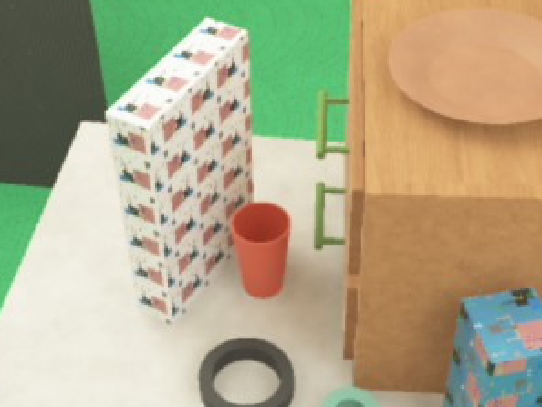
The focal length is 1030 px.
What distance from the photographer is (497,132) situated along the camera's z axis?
0.991m

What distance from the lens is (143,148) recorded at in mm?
1017

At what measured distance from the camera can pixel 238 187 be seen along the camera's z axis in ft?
4.029

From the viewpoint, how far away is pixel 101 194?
136.7 centimetres

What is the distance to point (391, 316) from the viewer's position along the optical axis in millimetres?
1051

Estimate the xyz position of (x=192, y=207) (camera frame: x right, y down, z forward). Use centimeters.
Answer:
(-8.7, 0.4, 113.9)

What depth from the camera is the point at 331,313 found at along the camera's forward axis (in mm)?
1219

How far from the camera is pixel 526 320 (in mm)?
965

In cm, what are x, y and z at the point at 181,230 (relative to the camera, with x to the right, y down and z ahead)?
(-9.9, 3.0, 113.6)

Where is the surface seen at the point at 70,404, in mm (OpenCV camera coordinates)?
(-222, 222, 1129)

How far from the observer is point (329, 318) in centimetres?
121.3

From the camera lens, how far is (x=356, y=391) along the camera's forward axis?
43.97 inches
